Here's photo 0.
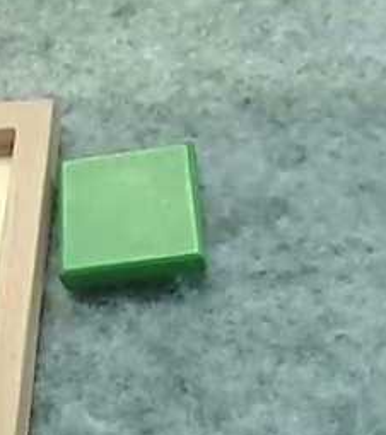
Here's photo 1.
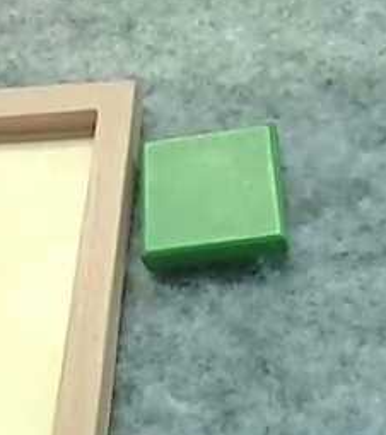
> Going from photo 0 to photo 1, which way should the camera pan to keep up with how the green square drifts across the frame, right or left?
right
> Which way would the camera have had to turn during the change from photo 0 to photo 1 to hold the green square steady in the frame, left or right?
right
